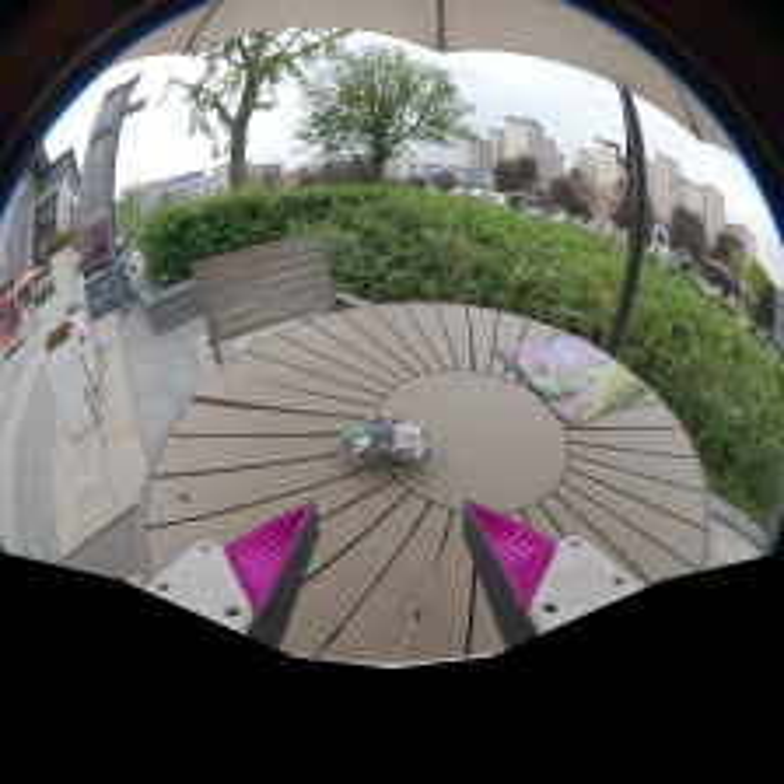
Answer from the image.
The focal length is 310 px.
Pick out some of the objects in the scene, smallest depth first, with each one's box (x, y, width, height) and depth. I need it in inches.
1. computer mouse: [340, 416, 94, 53], 12.2 in
2. colorful mouse pad: [497, 336, 151, 88], 18.4 in
3. brown slatted chair: [192, 234, 172, 130], 36.5 in

